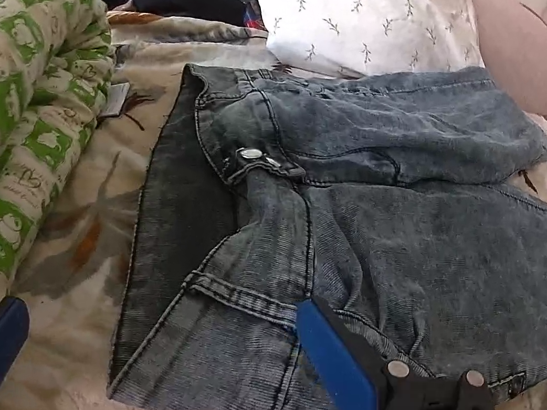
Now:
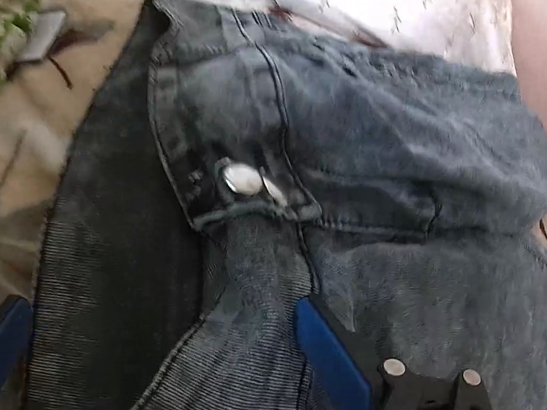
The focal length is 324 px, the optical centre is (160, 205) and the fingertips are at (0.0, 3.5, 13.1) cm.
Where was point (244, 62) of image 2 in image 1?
[250, 99]
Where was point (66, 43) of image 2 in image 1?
[134, 103]
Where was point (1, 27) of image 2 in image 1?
[92, 90]
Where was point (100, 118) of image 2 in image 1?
[167, 141]
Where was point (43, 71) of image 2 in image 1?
[122, 121]
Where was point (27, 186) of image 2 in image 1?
[123, 181]
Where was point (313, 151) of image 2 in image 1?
[298, 143]
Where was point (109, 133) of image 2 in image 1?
[174, 147]
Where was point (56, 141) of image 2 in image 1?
[140, 156]
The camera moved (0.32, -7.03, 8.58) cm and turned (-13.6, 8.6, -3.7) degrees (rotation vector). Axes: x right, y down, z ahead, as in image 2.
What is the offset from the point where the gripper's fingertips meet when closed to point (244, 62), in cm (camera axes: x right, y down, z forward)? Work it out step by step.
Same point in image 1: (250, 99)
Lens distortion: large, but it mostly cancels out here
With the camera's turn undone = (250, 99) rotated by (13.6, -8.6, 3.7) degrees = (216, 15)
Disparity in y = 15 - 62 = -47 px
Pixels from centre = 15 - 205 = -190 px
Depth = (focal length * move down - pixels from centre * move ahead) / disparity = (324 * (-7.03) - (-190) * 8.58) / (-47) = (-2277.72 - (-1630.2)) / (-47) = -647.52 / (-47) = 13.8 cm
Right of the camera ~ 4.0 cm
Down from the camera ~ -6.7 cm
From the fingertips = (right, down, depth) - fingertips = (4.0, -6.7, 13.8) - (0.0, 3.5, 13.1) = (4.0, -10.2, 0.7) cm
Between the fingers? no
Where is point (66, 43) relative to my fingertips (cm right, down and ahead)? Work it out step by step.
Same point in image 1: (134, 103)
Lens distortion: too large to triangulate
Depth by eye ~ 21.3 cm
Right of the camera ~ -7.0 cm
Down from the camera ~ -12.1 cm
From the fingertips = (right, down, depth) - fingertips = (-7.0, -12.1, 21.3) - (0.0, 3.5, 13.1) = (-7.0, -15.6, 8.2) cm
Between the fingers? no
